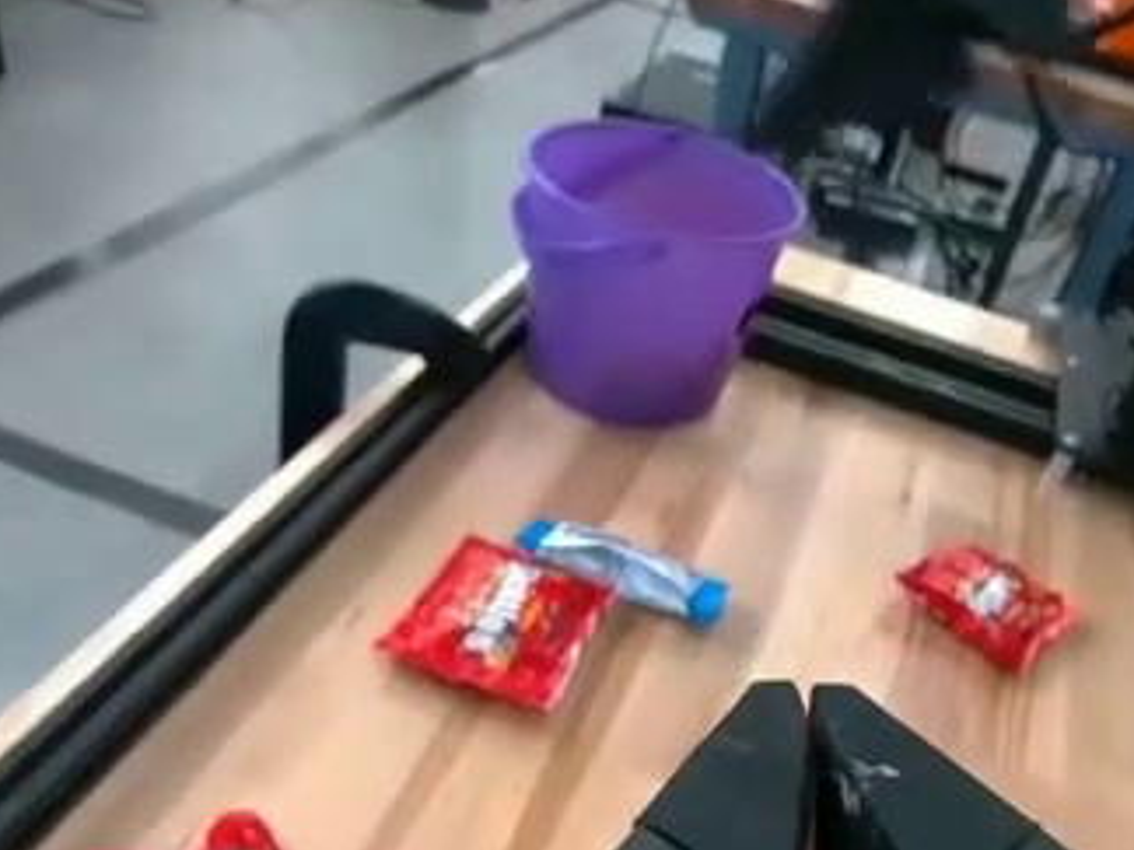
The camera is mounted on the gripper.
How about the red candy packet @ column 505, row 617, does it exceed 4 inches across? Answer yes or no. Answer: No
what depth is the red candy packet @ column 505, row 617 at
Measure in inches. Round it. Reply in plain English. Answer: 18 inches from the camera.
